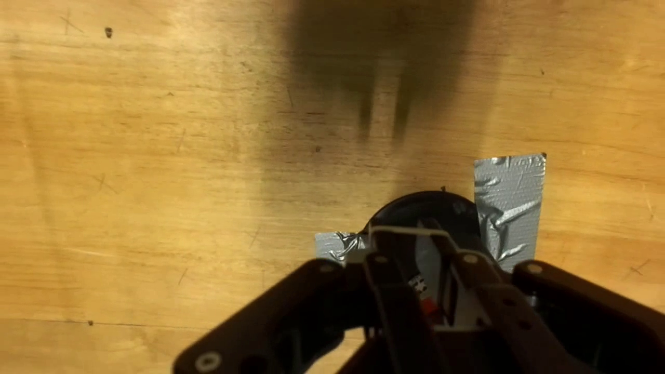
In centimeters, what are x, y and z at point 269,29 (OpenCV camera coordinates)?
(-3.9, -9.6, 22.8)

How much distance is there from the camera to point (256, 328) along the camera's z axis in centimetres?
9.3

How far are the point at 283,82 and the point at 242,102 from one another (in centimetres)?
3.0

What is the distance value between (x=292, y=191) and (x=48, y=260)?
19.7cm

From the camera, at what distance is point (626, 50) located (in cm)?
23.3

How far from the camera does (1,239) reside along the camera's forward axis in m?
0.284

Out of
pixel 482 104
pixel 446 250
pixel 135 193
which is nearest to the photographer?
pixel 446 250

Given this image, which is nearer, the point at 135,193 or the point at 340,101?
the point at 340,101

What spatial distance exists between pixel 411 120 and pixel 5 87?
259 mm

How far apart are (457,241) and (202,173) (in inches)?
6.98

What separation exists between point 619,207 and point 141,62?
33.9cm

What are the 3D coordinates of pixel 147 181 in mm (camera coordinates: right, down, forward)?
(-130, -5, 266)

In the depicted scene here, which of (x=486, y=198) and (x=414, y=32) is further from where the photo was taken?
(x=486, y=198)

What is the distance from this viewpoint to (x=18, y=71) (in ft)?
0.779

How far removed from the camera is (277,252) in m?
0.289

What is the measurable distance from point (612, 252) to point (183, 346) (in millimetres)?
353

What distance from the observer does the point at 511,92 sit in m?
0.243

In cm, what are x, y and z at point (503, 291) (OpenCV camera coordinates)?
(4.5, 2.7, 10.2)

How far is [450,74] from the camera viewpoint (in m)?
0.238

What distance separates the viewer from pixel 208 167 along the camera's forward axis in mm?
262

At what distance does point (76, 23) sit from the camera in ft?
0.745

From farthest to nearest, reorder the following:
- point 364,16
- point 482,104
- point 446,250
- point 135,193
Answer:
1. point 135,193
2. point 482,104
3. point 364,16
4. point 446,250

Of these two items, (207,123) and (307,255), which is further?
(307,255)
